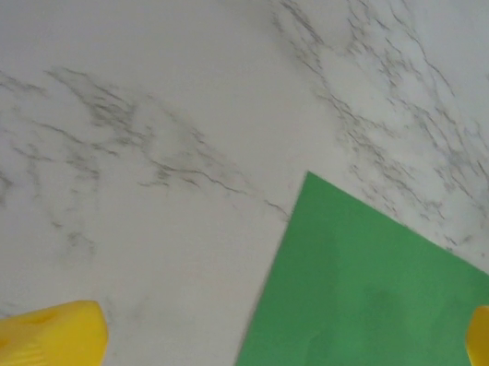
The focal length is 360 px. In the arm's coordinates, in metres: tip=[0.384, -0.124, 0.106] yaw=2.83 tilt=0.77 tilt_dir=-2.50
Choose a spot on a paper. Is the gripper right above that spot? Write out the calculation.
Paper: pixel (352, 349)
Where the gripper would land: (193, 284)
Offset right in the picture ≈ 0.098 m
Offset up in the picture ≈ -0.043 m
Picture right, in the arm's axes = (cos(yaw), sin(yaw)) = (cos(2.83), sin(2.83)) = (-0.952, 0.307)
Picture up, in the arm's axes = (-sin(yaw), cos(yaw)) = (-0.307, -0.952)
Move = offset right · picture right + offset up · picture up = 0.098 · (-0.952, 0.307) + (-0.043) · (-0.307, -0.952) = (-0.080, 0.071) m
Goal = tip + move = (0.384, -0.124) + (-0.080, 0.071) = (0.304, -0.053) m
Length of the move = √((-0.080)² + 0.071²) = 0.107 m
Lined up (within 0.02 m)? 0.107 ≥ 0.02, so no
